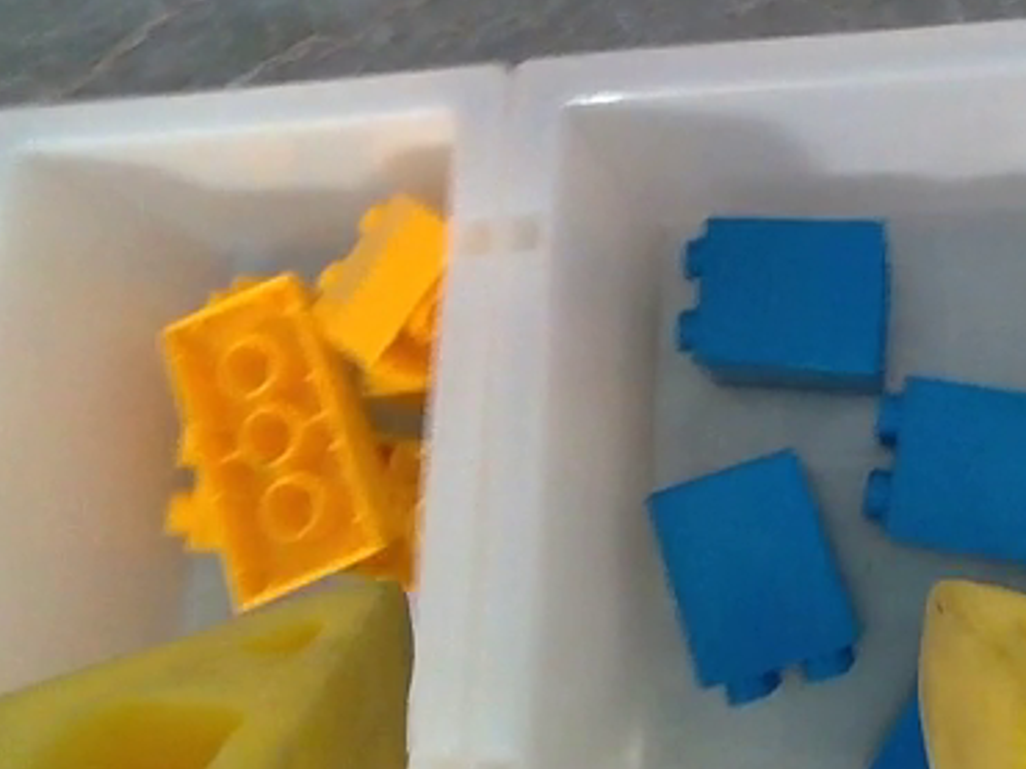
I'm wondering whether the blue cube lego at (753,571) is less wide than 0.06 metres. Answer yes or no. Yes.
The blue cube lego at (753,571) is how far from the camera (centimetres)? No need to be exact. The blue cube lego at (753,571) sits about 21 centimetres away.
